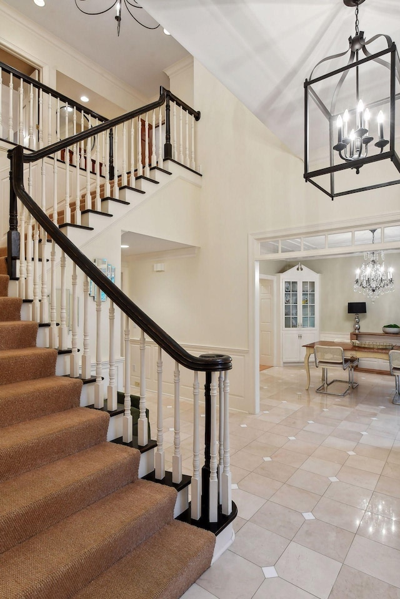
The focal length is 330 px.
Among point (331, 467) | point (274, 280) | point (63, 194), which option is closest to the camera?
point (331, 467)

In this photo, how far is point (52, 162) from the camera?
4.15 metres

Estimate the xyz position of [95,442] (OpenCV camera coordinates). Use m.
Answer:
(-0.62, 0.86, 2.00)

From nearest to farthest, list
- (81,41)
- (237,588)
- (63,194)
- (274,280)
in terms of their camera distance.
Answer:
(237,588), (63,194), (81,41), (274,280)

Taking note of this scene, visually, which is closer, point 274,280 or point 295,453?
point 295,453

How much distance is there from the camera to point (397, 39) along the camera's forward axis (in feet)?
7.53

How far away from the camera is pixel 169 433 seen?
12.7ft

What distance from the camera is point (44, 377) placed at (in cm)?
224

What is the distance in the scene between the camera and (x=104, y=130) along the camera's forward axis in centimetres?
332

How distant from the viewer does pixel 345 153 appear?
197 cm

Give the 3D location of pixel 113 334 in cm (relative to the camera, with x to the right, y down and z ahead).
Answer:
(-55, 22, 211)

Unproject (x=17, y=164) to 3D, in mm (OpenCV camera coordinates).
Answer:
(-1478, -1098, 2709)

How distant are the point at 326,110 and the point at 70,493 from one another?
2.65 meters

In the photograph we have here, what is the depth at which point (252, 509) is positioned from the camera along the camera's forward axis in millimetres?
2477

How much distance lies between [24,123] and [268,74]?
4275mm

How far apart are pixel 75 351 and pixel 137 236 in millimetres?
2293

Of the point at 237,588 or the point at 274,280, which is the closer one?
the point at 237,588

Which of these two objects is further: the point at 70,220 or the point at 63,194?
the point at 63,194

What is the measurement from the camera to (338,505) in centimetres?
252

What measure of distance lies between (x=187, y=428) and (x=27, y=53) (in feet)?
19.8

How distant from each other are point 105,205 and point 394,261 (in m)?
7.00

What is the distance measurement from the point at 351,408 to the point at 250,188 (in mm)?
3552

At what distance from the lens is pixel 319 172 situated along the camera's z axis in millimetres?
1881
